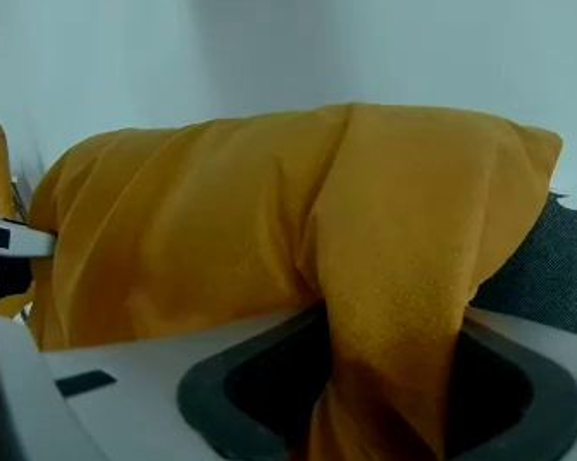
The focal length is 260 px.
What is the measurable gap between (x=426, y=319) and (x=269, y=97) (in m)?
0.30

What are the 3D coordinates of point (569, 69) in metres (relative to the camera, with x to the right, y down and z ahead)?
(0.236, -0.138, 0.111)

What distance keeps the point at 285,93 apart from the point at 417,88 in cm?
15.1

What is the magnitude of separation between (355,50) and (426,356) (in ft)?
0.86

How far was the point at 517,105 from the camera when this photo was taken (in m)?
0.16

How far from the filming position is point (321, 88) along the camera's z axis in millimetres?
255

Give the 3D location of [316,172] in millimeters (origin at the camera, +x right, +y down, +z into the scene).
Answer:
(10, -22, 99)

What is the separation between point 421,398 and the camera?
0.08 meters

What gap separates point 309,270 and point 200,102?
0.35 m

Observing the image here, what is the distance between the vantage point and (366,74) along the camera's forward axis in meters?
0.22

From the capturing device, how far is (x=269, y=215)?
105mm

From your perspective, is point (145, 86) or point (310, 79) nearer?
point (310, 79)

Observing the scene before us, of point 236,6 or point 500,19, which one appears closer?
point 500,19

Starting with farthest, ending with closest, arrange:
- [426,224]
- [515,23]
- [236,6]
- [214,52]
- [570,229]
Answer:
[214,52], [236,6], [570,229], [515,23], [426,224]

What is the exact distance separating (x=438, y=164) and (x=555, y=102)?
0.700ft

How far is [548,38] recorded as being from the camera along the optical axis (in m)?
0.11

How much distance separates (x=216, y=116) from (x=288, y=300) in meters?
0.32

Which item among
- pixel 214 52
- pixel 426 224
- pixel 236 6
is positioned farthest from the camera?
pixel 214 52

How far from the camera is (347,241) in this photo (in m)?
0.08

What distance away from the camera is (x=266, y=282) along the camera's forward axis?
10.5cm

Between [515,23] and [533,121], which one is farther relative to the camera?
[533,121]

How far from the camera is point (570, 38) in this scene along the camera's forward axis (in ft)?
0.32

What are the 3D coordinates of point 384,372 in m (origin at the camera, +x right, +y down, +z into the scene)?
(0.028, 0.048, 0.079)
